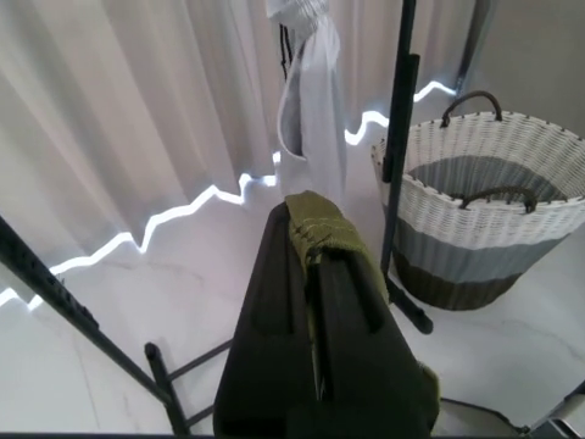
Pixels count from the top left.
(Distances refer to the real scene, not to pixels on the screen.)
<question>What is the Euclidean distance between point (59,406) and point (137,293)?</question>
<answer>Approximately 0.4 m.</answer>
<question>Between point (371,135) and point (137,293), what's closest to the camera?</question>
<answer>Point (137,293).</answer>
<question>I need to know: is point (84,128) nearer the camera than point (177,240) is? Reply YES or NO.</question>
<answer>YES</answer>
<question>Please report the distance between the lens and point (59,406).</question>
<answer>Looks like 1.1 m.</answer>
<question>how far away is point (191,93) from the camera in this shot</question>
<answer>Point (191,93) sits about 1.3 m away.</answer>
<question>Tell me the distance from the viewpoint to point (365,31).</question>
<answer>Roughly 1.5 m from the viewpoint.</answer>
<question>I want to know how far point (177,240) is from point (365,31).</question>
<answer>Just about 1.1 m.</answer>
